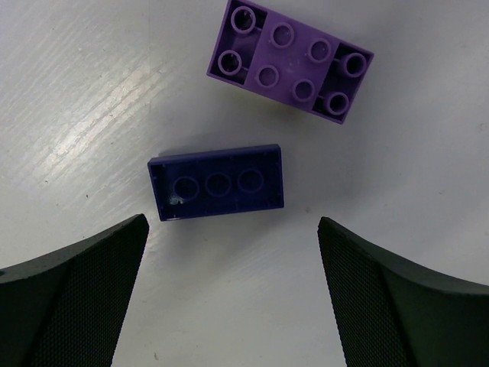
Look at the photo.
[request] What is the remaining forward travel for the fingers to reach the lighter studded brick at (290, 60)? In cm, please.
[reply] Close to 3.4 cm.
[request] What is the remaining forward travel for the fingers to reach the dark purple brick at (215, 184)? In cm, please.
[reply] Close to 1.3 cm.
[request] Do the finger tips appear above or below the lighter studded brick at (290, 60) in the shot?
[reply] The finger tips appear below the lighter studded brick at (290, 60) in the shot.
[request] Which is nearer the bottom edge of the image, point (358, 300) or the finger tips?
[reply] Point (358, 300) is nearer the bottom of the image than the finger tips.
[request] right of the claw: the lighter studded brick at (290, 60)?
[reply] Yes
